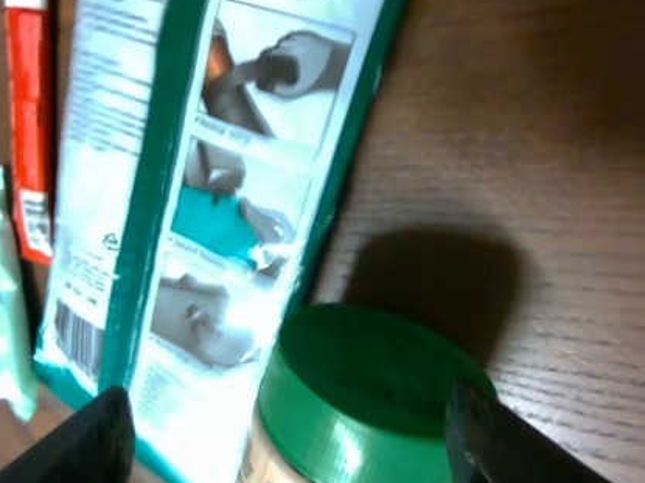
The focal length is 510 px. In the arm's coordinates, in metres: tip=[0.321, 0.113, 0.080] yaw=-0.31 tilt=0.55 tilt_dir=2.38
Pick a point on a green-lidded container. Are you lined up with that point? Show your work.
Green-lidded container: at (366, 370)
Going straight down, the gripper lands at: (398, 309)
Offset right in the image: about 0.000 m
Offset up in the image: about -0.009 m
Image right, in the arm's axes = (cos(yaw), sin(yaw)) = (cos(-0.31), sin(-0.31)) = (0.952, -0.305)
Image up, in the arm's axes = (-sin(yaw), cos(yaw)) = (0.305, 0.952)
Move = offset right * image right + offset up * image up = 0.000 * (0.952, -0.305) + (-0.009) * (0.305, 0.952) = (-0.003, -0.009) m
New position = tip + move = (0.321, 0.113) + (-0.003, -0.009) = (0.318, 0.104) m
Length of the move = sqrt((-0.003)^2 + (-0.009)^2) = 0.009 m
Lined up (within 0.02 m)? 0.009 < 0.02, so yes
